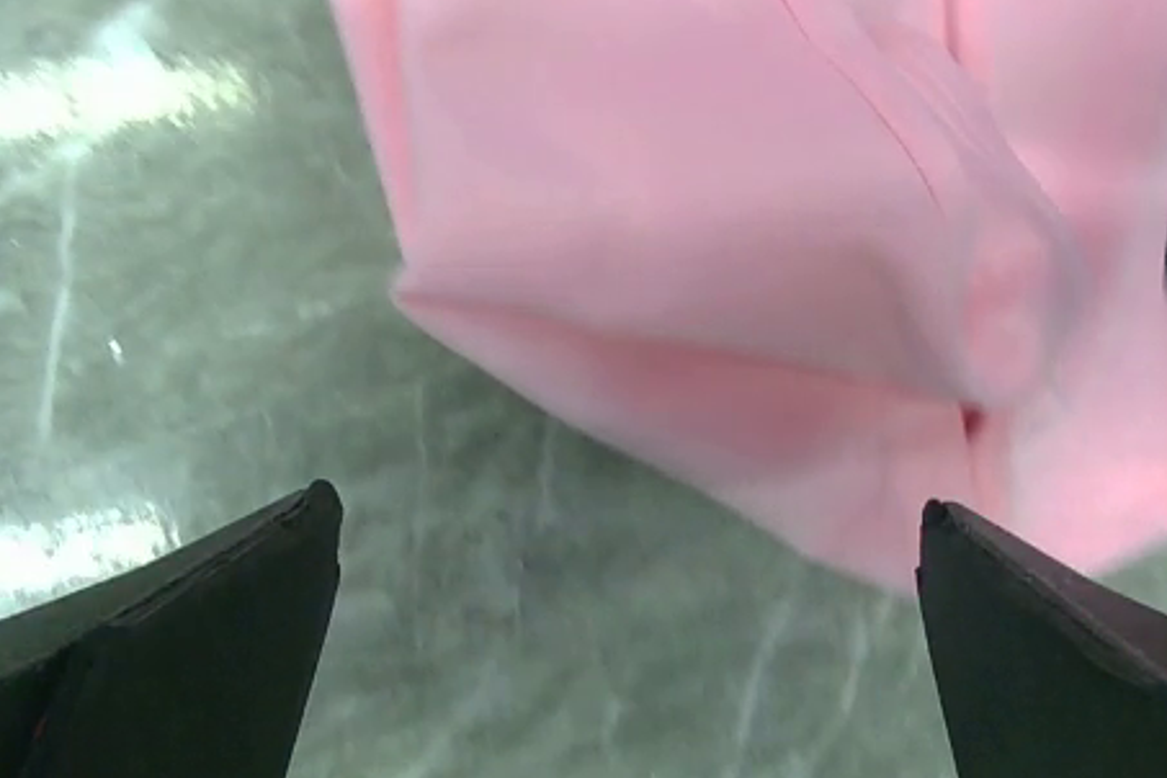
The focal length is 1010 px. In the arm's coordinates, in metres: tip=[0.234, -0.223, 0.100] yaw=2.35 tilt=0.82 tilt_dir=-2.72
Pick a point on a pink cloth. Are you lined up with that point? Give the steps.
Pink cloth: at (799, 101)
Going straight down, the gripper lands at: (508, 426)
Gap right in the image: about 0.050 m
Gap up in the image: about 0.069 m
Image right, in the arm's axes = (cos(yaw), sin(yaw)) = (cos(2.35), sin(2.35)) = (-0.703, 0.711)
Image up, in the arm's axes = (-sin(yaw), cos(yaw)) = (-0.711, -0.703)
Move = gap right * image right + gap up * image up = 0.050 * (-0.703, 0.711) + 0.069 * (-0.711, -0.703) = (-0.084, -0.013) m
New position = tip + move = (0.234, -0.223) + (-0.084, -0.013) = (0.150, -0.236) m
Length of the move = sqrt((-0.084)^2 + (-0.013)^2) = 0.085 m
Lined up (within 0.02 m)? 0.085 >= 0.02, so no
